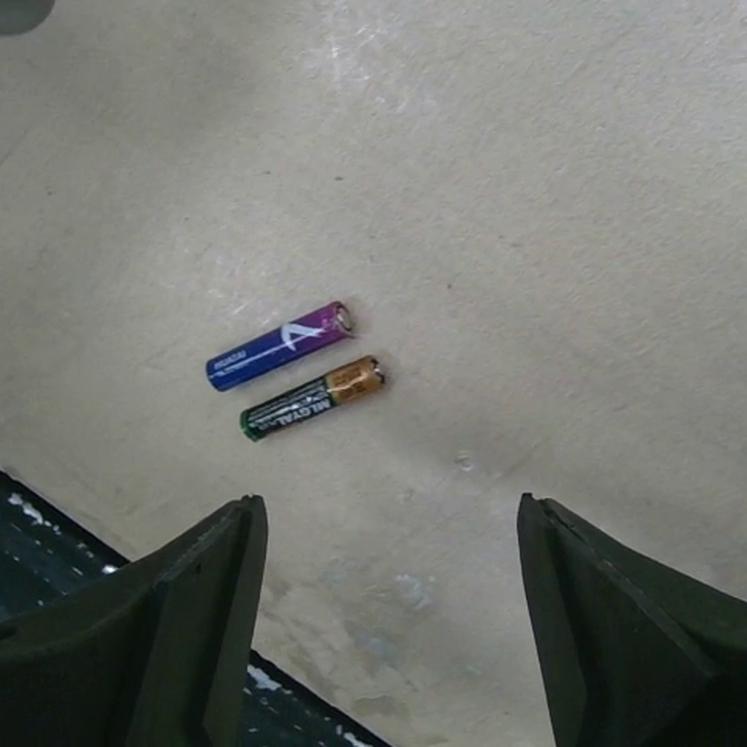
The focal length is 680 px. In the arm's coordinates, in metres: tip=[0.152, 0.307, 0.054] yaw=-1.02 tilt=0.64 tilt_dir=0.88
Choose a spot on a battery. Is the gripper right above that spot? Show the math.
Battery: at (354, 380)
Where the gripper would land: (430, 444)
Gap right in the picture ≈ -0.019 m
Gap up in the picture ≈ 0.019 m
Picture right, in the arm's axes = (cos(yaw), sin(yaw)) = (cos(-1.02), sin(-1.02)) = (0.523, -0.852)
Picture up, in the arm's axes = (-sin(yaw), cos(yaw)) = (0.852, 0.523)
Move = gap right * picture right + gap up * picture up = -0.019 * (0.523, -0.852) + 0.019 * (0.852, 0.523) = (0.006, 0.026) m
Goal = tip + move = (0.152, 0.307) + (0.006, 0.026) = (0.158, 0.333) m
Length of the move = sqrt(0.006^2 + 0.026^2) = 0.027 m
Lined up (within 0.02 m)? 0.027 >= 0.02, so no
